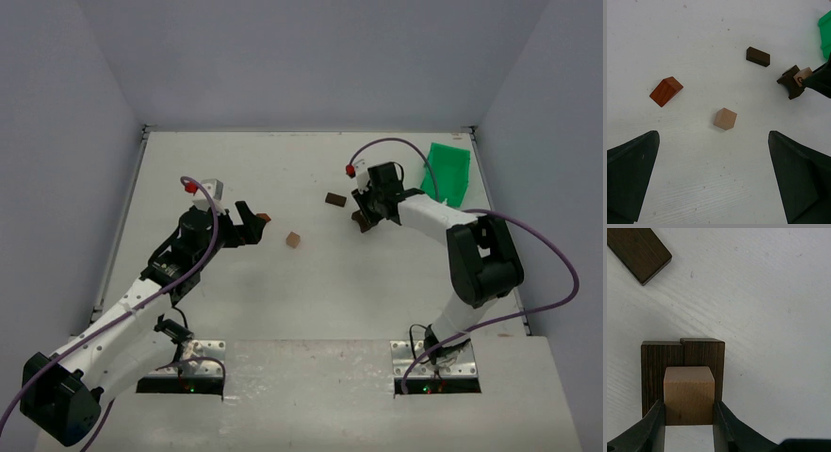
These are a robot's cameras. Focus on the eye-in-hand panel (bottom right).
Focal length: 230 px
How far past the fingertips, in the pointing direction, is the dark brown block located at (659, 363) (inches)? 1.0 in
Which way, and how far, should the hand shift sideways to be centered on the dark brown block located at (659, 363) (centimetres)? Left by 2.2 cm
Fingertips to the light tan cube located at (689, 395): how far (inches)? 0.7 in
